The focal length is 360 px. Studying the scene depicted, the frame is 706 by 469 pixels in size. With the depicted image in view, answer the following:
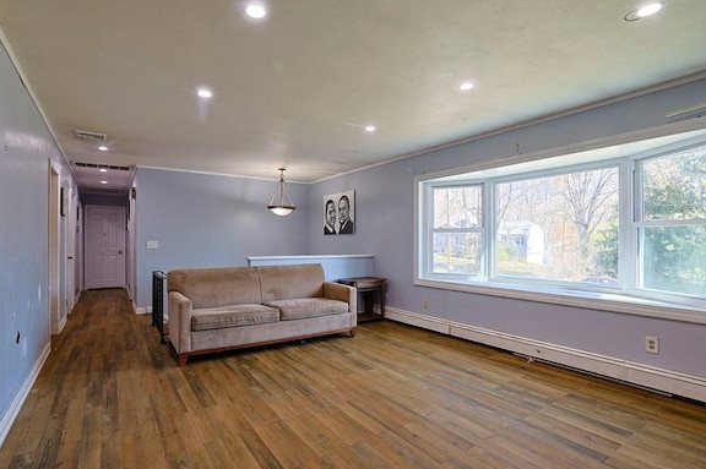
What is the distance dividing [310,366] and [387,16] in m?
2.92

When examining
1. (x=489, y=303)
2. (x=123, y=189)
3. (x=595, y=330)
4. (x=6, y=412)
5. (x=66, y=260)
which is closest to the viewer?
(x=6, y=412)

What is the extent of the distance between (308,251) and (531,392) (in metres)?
5.28

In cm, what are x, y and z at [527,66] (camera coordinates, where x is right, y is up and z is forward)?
(121, 116, 254)

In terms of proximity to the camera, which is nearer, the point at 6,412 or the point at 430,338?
the point at 6,412

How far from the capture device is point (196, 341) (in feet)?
11.2

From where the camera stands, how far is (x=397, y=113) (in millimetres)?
3440

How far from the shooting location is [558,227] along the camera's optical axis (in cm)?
394

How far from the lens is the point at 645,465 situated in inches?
77.1

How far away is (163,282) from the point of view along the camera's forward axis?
4825mm

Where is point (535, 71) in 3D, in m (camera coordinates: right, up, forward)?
(1.29, 1.16, 2.61)

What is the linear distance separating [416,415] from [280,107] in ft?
9.05

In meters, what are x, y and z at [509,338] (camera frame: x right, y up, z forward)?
(1.67, -1.12, 3.88)

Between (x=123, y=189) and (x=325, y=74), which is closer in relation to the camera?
(x=325, y=74)

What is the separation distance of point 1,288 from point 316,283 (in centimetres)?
321

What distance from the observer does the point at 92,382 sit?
2.92 metres

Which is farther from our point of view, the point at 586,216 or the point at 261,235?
the point at 261,235

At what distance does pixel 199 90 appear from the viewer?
9.32 feet

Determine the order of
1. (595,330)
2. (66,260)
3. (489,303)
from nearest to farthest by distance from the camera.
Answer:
1. (595,330)
2. (489,303)
3. (66,260)

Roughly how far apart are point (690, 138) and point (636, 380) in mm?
1974

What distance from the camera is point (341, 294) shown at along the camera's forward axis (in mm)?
4593

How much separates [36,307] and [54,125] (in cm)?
191

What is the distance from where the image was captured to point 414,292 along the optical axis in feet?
16.4
